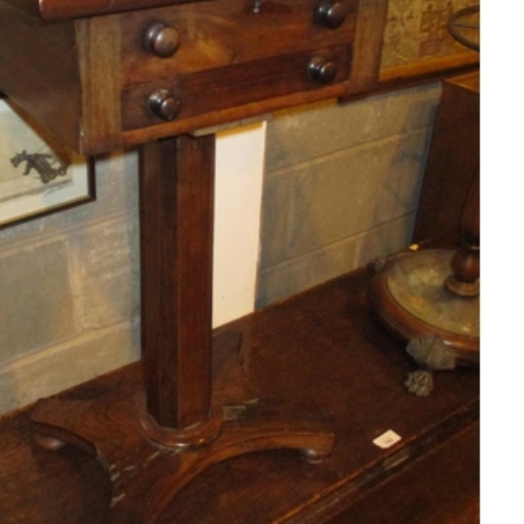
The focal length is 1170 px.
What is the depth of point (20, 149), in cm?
155.2
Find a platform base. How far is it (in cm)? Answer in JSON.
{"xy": [182, 462], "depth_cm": 146.2}
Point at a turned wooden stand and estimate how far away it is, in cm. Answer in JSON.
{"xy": [170, 95], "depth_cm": 117.3}
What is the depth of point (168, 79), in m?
1.169
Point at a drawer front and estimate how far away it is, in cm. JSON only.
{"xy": [234, 31], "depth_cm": 118.8}
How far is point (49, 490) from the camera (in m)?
1.505
